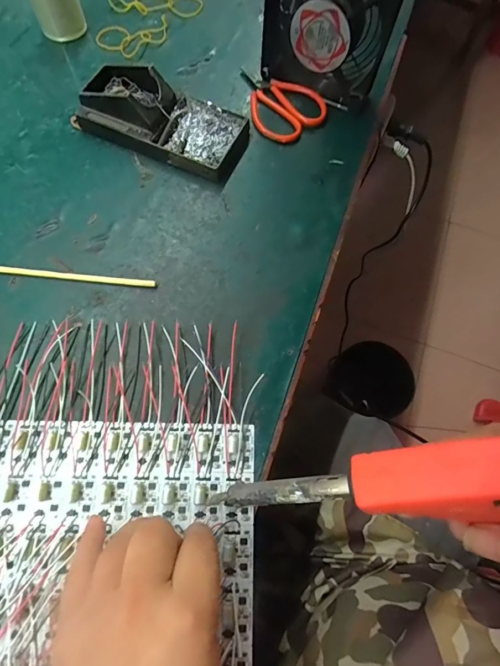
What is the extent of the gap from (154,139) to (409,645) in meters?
0.460

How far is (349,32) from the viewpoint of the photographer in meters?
0.342

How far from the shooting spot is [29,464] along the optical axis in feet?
0.876

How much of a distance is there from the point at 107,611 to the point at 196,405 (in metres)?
0.142

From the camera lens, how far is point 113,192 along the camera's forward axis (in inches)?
13.98

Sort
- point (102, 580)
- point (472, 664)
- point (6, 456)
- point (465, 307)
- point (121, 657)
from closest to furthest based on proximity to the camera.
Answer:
1. point (121, 657)
2. point (102, 580)
3. point (472, 664)
4. point (6, 456)
5. point (465, 307)

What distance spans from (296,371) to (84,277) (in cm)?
20.2

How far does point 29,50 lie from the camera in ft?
1.410

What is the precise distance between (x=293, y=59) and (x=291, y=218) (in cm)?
18.1

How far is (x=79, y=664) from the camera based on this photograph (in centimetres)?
16.2

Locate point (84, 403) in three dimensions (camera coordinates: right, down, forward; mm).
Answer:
(-129, 55, 284)

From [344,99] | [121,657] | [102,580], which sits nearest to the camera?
[121,657]

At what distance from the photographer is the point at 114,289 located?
320mm

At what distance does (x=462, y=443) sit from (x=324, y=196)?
27.7cm

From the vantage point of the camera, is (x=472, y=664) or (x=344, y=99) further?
(x=344, y=99)

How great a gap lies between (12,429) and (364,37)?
491 millimetres

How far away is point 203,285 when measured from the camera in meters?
0.326

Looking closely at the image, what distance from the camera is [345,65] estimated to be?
0.415 meters

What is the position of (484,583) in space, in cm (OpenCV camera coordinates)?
(14.9, 16.0, 23.2)

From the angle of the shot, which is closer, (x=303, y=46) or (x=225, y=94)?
(x=303, y=46)

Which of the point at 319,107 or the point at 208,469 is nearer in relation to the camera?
the point at 208,469

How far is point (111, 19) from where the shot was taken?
0.450 metres

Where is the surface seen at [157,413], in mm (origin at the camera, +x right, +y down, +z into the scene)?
(-72, 63, 284)
